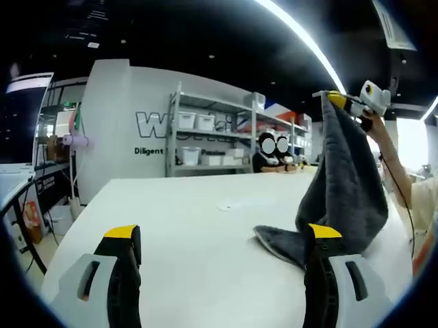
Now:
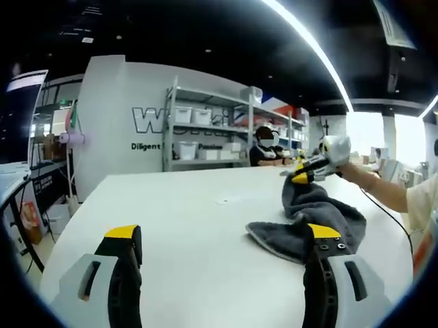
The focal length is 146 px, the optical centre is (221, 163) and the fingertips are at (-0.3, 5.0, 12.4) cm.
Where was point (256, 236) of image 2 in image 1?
[261, 239]
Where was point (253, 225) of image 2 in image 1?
[260, 228]
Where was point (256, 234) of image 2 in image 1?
[261, 236]
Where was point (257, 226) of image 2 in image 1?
[263, 229]
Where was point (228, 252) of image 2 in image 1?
[232, 255]
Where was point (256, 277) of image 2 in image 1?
[261, 279]
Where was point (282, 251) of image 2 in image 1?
[285, 254]
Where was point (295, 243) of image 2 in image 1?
[298, 247]
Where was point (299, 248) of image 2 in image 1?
[301, 250]
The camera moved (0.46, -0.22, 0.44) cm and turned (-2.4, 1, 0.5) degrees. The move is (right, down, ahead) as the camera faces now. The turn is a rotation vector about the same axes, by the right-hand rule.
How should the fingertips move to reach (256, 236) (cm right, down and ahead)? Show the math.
Same point in image 1: (261, 239)
Lens distortion: too large to triangulate
Depth by eye ≈ 23.8 cm
Right of the camera ≈ 6.4 cm
Down from the camera ≈ 13.5 cm
Offset = (right, down, depth) - fingertips = (6.4, 13.5, 23.8) - (-0.3, 5.0, 12.4) = (6.7, 8.5, 11.4) cm
Between the fingers? no
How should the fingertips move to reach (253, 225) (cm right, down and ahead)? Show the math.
Same point in image 1: (260, 228)
Lens distortion: small
Without the rotation = (260, 228) rotated by (2.4, -1, -0.5) degrees = (257, 220)
Shift in y = 220 - 225 = -5 px, too small to triangulate
Depth by eye ≈ 26.6 cm
Right of the camera ≈ 6.4 cm
Down from the camera ≈ 12.2 cm
Offset = (right, down, depth) - fingertips = (6.4, 12.2, 26.6) - (-0.3, 5.0, 12.4) = (6.7, 7.2, 14.2) cm
Between the fingers? no
